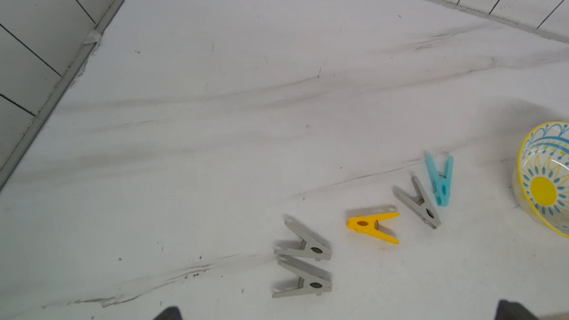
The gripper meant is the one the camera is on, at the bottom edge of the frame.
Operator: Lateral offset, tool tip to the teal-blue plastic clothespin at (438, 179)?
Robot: 12.0 centimeters right
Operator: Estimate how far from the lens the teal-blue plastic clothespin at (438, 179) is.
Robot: around 35.4 centimeters
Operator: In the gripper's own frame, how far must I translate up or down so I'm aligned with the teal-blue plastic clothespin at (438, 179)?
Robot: 11.0 centimeters down
